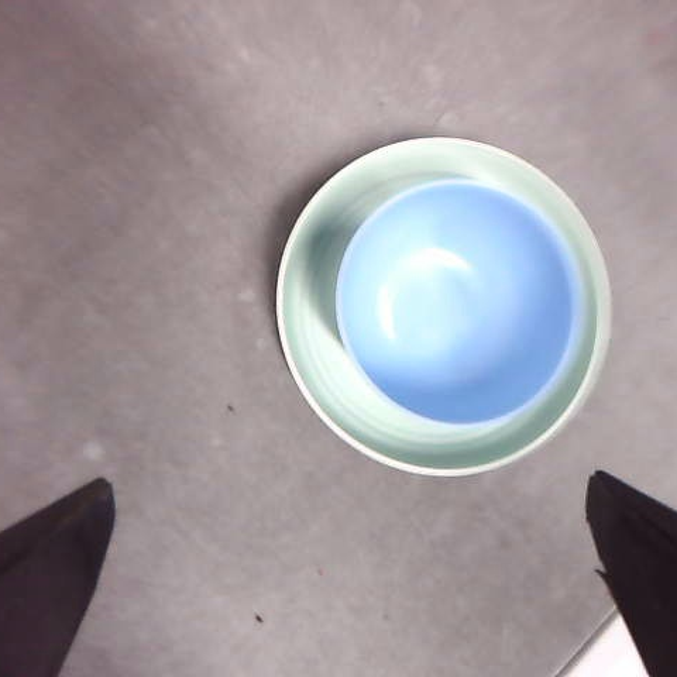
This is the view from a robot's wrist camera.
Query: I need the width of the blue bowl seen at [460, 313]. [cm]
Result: approximately 13.6 centimetres
